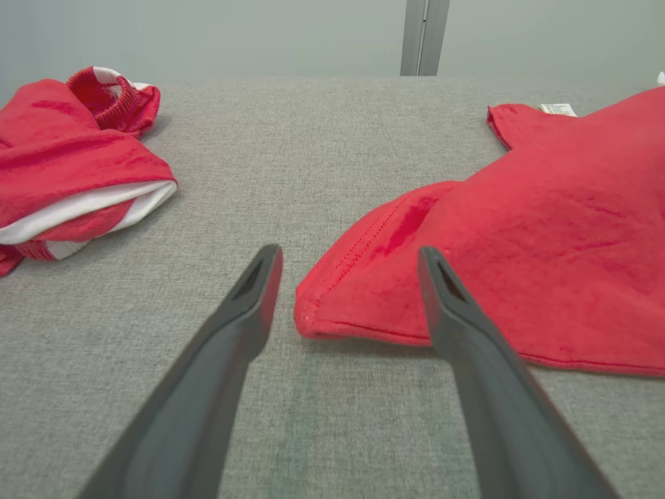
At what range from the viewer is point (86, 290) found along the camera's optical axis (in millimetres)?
169

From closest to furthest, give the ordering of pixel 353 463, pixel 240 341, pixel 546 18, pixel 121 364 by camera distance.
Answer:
pixel 240 341, pixel 353 463, pixel 121 364, pixel 546 18

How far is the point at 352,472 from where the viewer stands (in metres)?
0.119

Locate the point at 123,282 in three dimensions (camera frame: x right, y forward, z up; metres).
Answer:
(-0.105, 0.171, -0.016)

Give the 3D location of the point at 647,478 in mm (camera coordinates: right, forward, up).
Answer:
(112, 113, -82)

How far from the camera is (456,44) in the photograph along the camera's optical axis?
60.7cm

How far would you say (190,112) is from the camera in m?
0.298

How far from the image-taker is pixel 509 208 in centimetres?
14.7

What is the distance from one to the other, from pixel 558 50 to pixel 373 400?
75.7 cm

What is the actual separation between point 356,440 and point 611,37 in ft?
2.684

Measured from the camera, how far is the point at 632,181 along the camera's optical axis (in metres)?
0.156

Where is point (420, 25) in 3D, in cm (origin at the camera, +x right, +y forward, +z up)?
(16.0, 58.9, 40.8)

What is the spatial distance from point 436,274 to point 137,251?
16.3 centimetres

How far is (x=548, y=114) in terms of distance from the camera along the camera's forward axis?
0.250 meters

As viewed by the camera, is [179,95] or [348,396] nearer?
[348,396]

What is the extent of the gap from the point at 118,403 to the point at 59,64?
2.750 ft

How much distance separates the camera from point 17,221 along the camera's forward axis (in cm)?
15.6

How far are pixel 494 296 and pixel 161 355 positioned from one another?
14.6 centimetres

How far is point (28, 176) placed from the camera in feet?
0.553

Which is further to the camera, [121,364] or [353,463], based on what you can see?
[121,364]

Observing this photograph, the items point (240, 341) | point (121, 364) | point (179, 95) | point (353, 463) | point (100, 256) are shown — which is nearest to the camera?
point (240, 341)

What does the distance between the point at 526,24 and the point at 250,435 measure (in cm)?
75.4

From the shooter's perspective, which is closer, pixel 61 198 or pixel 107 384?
pixel 107 384
